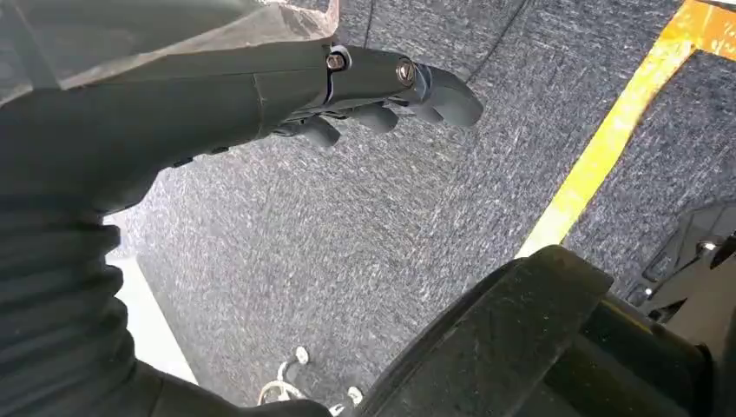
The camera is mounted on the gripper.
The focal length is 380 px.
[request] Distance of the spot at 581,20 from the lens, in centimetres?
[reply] about 49.0 centimetres
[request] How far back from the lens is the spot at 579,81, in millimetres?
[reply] about 501 millimetres
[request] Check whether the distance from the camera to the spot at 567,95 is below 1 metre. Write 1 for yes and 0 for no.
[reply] 1
